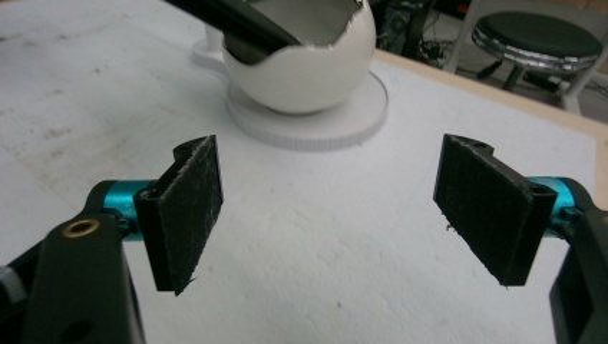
- depth of the bowl at pixel (301, 68): 23.0 centimetres
- depth of the point at (224, 80): 35.4 centimetres
- the point at (48, 86) z-depth: 33.1 centimetres
- the point at (425, 122) compared to the point at (526, 311), nearer: The point at (526, 311)
- the point at (425, 122) to the bowl at pixel (301, 68) straight line: 15.2 centimetres
- nearer the camera, the point at (521, 142) or the point at (482, 98): The point at (521, 142)
- the point at (448, 125) z-depth: 31.1 centimetres
